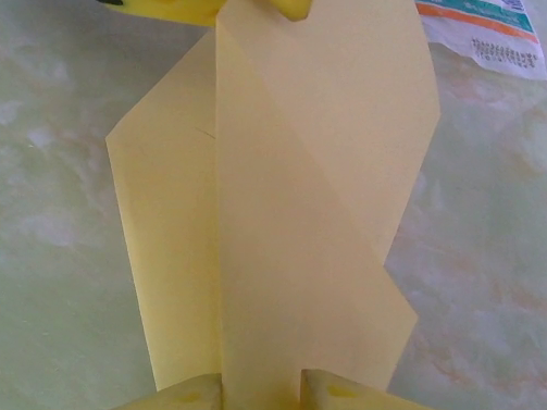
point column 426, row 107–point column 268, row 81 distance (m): 0.09
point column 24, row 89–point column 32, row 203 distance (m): 0.04
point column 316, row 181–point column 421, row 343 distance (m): 0.07
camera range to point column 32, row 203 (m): 0.11
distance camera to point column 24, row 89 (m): 0.12
